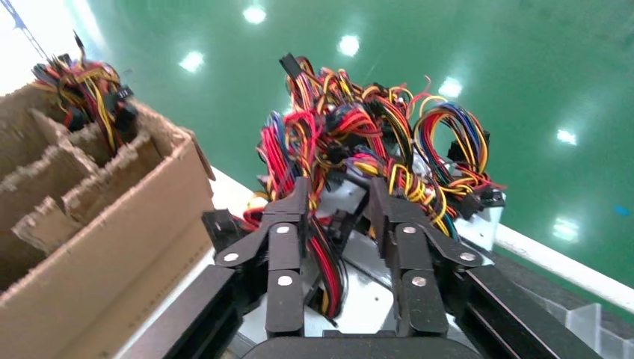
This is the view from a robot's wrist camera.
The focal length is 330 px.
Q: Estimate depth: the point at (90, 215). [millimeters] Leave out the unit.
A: 430
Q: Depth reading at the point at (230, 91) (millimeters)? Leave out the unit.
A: 1935
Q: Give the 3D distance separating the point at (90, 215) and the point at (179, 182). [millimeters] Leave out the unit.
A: 123
